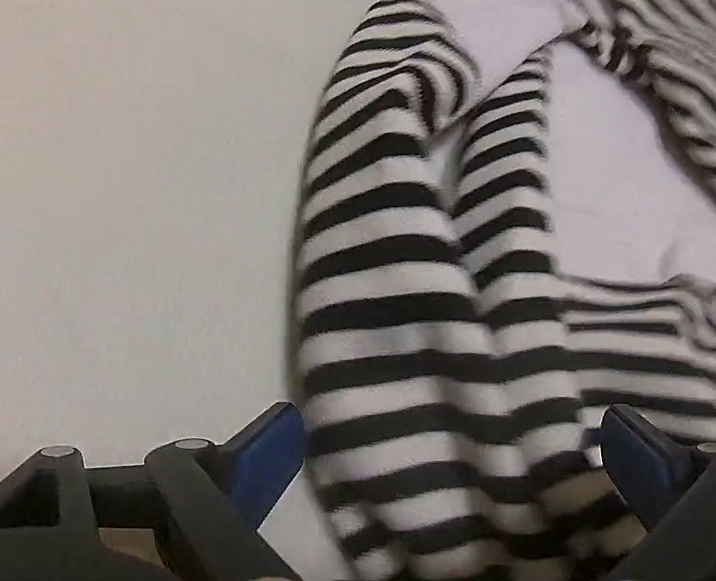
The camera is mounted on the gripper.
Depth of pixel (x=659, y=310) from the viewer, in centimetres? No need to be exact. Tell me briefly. The estimated depth of pixel (x=659, y=310) from the camera is 23 cm.
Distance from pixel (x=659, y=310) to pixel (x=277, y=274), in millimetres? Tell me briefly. Pixel (x=277, y=274) and pixel (x=659, y=310) are 154 mm apart.
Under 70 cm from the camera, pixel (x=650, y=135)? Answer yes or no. Yes.
